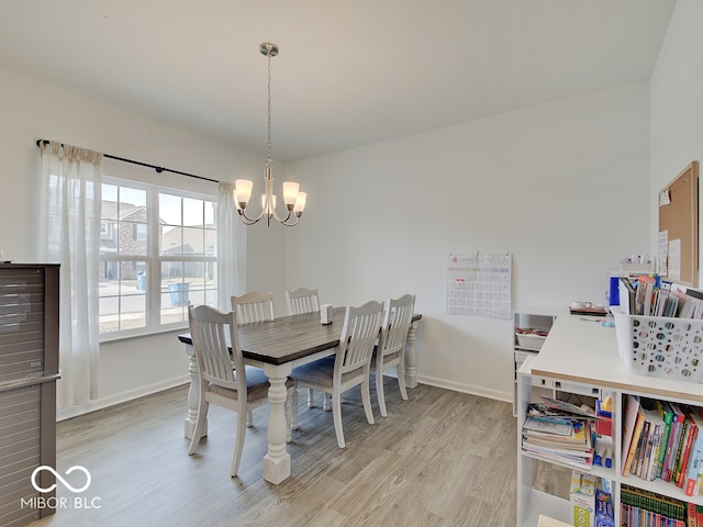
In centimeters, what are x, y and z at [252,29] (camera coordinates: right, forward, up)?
(-58, 203, 137)

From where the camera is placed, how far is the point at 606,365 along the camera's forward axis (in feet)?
4.09

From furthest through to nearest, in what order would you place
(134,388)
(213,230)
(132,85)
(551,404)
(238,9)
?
(213,230) → (134,388) → (132,85) → (238,9) → (551,404)

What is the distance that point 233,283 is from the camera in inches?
153

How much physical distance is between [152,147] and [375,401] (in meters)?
3.13

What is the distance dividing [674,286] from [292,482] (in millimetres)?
2277

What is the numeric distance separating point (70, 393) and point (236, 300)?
142cm

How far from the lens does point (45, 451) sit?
1677 millimetres

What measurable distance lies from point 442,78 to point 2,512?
3.49 meters

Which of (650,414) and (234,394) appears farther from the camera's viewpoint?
(234,394)

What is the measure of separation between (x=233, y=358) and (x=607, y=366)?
179 cm

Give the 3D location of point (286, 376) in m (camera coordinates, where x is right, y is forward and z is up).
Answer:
(-0.37, 1.99, -0.64)

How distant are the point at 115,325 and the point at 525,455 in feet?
10.8

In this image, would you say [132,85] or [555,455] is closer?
[555,455]

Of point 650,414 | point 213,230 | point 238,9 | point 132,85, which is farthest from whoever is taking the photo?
point 213,230

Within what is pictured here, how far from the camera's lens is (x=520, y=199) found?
309 cm

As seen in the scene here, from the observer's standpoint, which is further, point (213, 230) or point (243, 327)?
point (213, 230)

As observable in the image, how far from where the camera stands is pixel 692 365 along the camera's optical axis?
108cm

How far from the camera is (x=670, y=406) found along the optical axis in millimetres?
1135

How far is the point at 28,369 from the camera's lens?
1.62m

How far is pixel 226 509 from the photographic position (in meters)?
1.76

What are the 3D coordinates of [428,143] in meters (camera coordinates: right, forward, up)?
(0.79, 3.57, 1.23)

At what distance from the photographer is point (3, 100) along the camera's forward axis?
245cm
